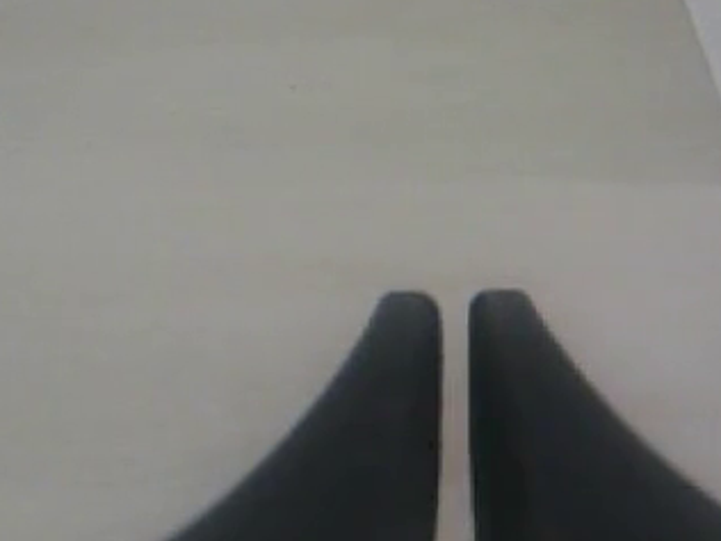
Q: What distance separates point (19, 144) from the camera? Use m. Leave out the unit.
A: 0.554
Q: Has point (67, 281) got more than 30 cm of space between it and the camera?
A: yes
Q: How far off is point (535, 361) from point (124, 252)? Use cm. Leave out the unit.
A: 39.0
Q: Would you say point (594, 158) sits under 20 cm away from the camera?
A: no
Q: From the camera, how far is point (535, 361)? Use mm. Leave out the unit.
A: 100
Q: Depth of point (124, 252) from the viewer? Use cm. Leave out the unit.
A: 47.3
